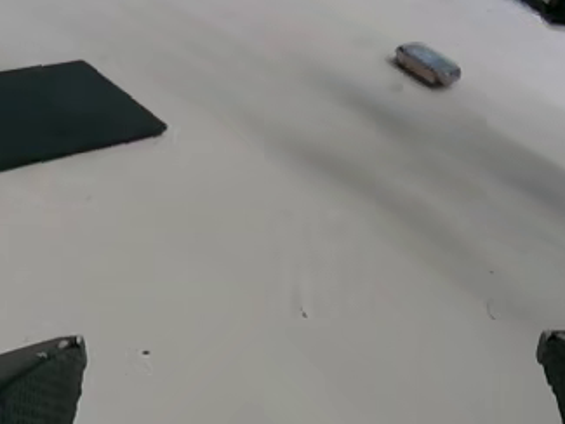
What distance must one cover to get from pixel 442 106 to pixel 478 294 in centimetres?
18.4

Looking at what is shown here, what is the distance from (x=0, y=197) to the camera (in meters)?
0.217

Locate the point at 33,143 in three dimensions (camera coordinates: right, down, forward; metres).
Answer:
(-0.088, -0.024, 0.241)

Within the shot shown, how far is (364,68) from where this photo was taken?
43.1cm

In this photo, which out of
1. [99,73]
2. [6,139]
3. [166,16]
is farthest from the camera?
[166,16]

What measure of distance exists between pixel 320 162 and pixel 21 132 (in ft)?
0.427

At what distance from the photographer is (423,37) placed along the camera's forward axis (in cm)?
52.8

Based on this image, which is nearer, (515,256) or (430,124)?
(515,256)

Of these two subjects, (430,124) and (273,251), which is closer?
(273,251)

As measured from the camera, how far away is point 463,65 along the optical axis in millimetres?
511

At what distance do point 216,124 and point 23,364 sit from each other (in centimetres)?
23.3

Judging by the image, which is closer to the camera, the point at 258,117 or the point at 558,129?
the point at 258,117

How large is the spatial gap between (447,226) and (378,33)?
0.750 feet

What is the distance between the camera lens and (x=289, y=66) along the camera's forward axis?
15.34 inches

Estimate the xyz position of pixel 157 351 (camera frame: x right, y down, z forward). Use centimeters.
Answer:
(-3.6, 3.9, 18.8)

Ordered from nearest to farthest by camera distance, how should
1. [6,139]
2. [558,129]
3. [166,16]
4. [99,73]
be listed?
[6,139] → [99,73] → [166,16] → [558,129]

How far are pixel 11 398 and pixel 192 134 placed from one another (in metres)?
0.226

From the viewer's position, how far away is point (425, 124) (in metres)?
0.398

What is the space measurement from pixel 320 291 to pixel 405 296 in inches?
1.45

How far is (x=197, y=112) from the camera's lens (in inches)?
12.15

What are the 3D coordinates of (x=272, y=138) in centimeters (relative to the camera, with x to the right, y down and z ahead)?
(-0.5, -3.3, 31.4)

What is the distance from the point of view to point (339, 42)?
0.452 meters

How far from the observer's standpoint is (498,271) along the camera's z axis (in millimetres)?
294
